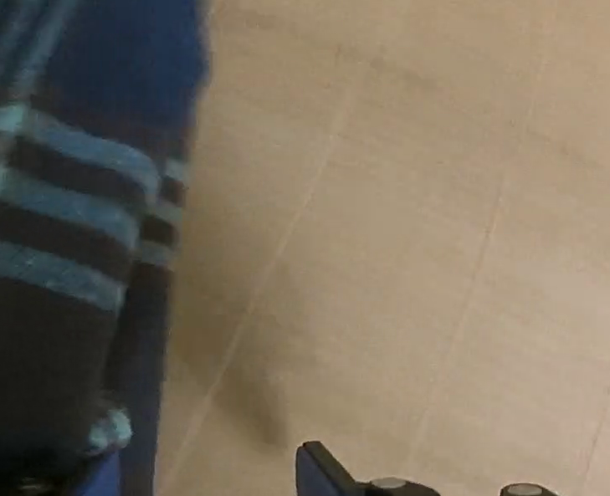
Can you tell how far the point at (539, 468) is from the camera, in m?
0.16 m, roughly.
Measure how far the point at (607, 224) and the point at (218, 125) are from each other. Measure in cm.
I'd say 13 cm.
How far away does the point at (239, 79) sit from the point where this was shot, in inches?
The depth is 8 in.
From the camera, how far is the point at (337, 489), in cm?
10 cm.
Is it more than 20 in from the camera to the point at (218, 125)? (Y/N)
N
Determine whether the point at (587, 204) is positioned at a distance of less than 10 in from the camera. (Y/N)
Y
